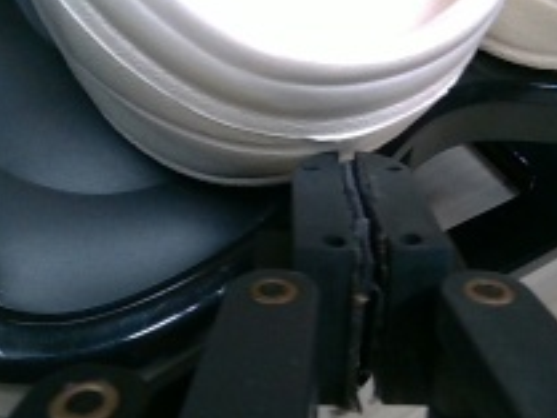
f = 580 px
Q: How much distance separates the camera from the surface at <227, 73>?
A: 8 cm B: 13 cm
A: A
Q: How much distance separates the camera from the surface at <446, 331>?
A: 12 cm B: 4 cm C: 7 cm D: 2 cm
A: C
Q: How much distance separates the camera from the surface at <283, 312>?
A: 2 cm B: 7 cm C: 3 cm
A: B
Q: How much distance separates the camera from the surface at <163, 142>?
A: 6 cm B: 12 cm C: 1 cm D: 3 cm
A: B
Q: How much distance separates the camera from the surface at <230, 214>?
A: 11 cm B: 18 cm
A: A
